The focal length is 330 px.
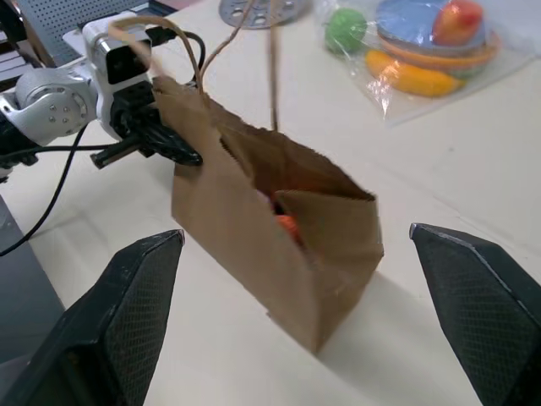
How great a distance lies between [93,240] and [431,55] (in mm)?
534

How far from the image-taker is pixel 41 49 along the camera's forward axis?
1.085 meters

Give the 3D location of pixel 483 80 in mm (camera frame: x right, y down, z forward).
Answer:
(347, -191, 526)

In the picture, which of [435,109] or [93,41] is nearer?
[93,41]

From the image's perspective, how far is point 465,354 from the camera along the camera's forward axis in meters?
0.076

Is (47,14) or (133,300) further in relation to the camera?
(47,14)

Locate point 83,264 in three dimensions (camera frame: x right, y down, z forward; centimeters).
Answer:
(-21.3, 7.4, 38.9)

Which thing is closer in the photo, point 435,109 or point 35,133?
point 35,133

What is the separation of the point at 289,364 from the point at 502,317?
0.259 meters

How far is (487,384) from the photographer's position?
2.69 inches

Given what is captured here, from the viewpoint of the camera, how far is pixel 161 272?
8.2cm

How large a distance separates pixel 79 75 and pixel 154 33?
95 millimetres

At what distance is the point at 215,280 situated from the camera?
0.357 meters

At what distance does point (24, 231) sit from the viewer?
424mm

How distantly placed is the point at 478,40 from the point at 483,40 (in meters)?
0.014

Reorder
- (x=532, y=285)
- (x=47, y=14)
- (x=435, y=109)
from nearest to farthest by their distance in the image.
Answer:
(x=532, y=285), (x=435, y=109), (x=47, y=14)

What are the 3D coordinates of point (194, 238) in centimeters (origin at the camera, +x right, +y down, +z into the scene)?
(-8.1, 4.3, 38.3)

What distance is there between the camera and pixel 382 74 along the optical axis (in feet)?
1.716

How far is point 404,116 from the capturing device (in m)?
0.502

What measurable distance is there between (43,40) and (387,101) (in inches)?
43.17

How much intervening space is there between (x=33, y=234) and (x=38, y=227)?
1.0 centimetres

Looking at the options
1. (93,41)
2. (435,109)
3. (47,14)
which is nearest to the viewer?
(93,41)

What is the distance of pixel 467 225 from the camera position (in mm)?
377
